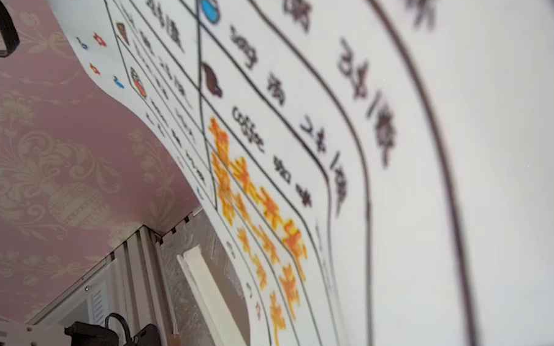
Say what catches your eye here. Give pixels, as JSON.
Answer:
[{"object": "sheet", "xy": [514, 133]}]

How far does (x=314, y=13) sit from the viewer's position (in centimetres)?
6.6

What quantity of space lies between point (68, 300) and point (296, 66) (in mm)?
862

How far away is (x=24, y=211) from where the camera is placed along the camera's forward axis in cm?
74.2

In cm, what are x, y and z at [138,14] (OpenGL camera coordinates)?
(-4.3, 4.8, -14.3)

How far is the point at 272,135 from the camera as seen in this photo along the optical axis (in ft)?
0.357

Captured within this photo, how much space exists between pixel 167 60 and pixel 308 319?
0.090 meters

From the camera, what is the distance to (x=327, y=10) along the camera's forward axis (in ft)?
0.204

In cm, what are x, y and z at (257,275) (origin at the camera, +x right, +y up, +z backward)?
(-0.6, -3.6, -15.9)

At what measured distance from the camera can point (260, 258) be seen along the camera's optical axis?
0.150 m

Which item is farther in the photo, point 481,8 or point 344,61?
point 344,61

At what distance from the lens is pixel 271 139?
11.1 centimetres

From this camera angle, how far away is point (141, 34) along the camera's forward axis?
15.0cm

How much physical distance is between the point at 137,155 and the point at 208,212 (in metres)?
0.607

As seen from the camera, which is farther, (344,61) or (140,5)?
(140,5)

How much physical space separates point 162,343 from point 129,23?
565 mm

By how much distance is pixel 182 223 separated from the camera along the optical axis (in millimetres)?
789
